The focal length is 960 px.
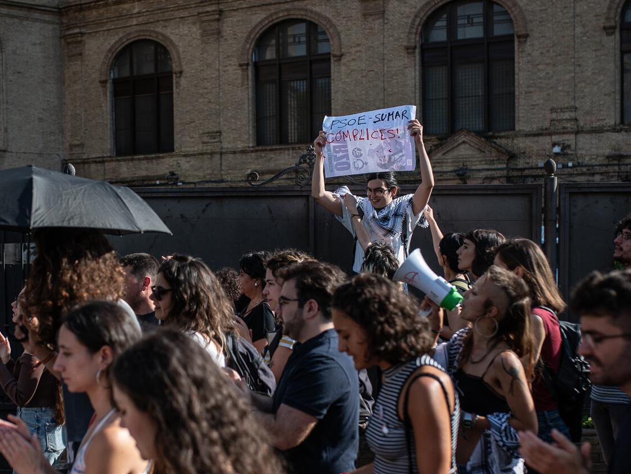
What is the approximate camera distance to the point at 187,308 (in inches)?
192

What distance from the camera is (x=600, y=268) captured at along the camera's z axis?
32.5ft

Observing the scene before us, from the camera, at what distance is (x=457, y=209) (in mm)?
10448

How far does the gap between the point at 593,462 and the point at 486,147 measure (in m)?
18.1

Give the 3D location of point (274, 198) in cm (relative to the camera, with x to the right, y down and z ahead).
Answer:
(-45, -42, 1053)

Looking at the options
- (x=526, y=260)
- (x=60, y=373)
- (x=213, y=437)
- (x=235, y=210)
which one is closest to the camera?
(x=213, y=437)

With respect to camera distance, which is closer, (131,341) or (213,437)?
(213,437)

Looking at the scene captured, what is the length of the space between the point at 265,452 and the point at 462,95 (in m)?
24.0

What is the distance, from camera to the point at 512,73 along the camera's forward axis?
2559cm

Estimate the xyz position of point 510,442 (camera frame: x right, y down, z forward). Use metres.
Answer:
(0.92, 0.97, 4.61)

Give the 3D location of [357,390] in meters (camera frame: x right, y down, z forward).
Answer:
(0.19, 0.68, 4.27)

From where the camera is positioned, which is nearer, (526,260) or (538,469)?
(538,469)

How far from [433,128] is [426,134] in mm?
256

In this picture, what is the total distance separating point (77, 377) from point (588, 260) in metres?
7.55

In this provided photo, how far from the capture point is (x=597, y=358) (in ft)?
9.72

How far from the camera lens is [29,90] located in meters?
29.9

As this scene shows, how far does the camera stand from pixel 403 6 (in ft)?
85.1

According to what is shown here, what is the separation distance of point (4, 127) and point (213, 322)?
26.3m

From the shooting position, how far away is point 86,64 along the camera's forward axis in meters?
30.2

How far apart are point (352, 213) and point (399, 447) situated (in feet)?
18.1

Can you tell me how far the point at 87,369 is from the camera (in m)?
3.36

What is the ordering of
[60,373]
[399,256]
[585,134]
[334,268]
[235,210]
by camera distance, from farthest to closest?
[585,134]
[235,210]
[399,256]
[334,268]
[60,373]

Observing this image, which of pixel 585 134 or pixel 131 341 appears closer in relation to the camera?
pixel 131 341
